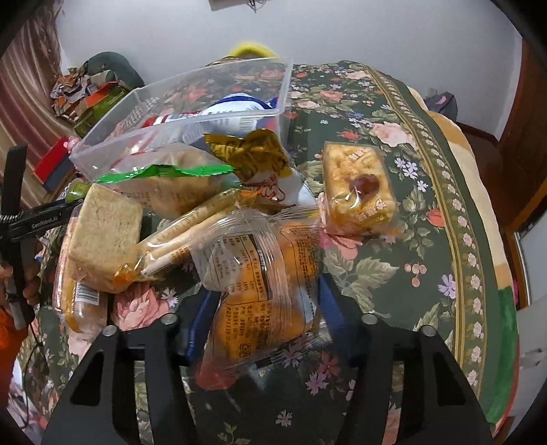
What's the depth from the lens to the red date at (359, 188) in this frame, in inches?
5.0

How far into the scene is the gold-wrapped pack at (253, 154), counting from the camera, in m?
0.111

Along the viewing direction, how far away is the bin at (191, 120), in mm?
128

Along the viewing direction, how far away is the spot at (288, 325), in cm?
9.8

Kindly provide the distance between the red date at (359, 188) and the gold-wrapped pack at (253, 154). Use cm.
7.1

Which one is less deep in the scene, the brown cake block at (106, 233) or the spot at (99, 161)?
brown cake block at (106, 233)

